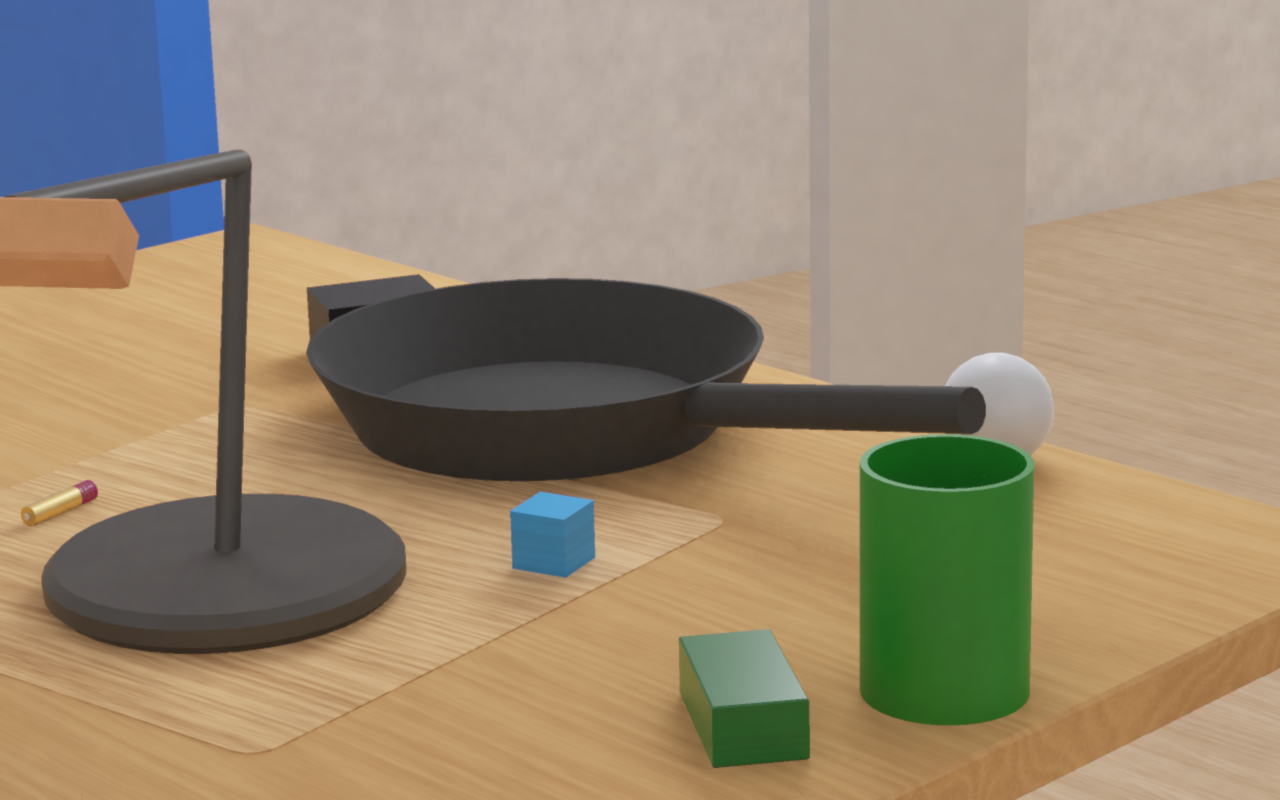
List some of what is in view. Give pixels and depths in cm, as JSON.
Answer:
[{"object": "battery", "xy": [59, 503], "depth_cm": 140.6}, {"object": "cube", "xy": [552, 534], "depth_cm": 131.3}]

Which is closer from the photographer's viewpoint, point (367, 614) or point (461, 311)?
point (367, 614)

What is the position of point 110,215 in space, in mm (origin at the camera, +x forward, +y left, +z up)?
(1024, 187, 65)

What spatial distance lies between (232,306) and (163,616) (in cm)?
15.3

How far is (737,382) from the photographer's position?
4.859ft

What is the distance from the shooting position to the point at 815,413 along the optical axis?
54.31 inches

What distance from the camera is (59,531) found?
54.74 inches

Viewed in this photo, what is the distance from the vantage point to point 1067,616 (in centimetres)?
126.1

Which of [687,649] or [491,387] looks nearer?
[687,649]

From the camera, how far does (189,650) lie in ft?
4.064

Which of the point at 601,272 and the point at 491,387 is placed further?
the point at 601,272

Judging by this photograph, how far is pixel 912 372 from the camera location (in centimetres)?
402.4

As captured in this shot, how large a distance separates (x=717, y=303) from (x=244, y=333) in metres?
0.349

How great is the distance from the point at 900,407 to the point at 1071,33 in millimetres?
3921

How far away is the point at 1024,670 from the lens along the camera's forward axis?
116.8 cm

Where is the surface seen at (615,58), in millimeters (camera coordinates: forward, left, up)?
(4660, 39, 550)

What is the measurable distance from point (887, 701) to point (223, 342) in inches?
13.95

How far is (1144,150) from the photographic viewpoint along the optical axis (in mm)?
5316
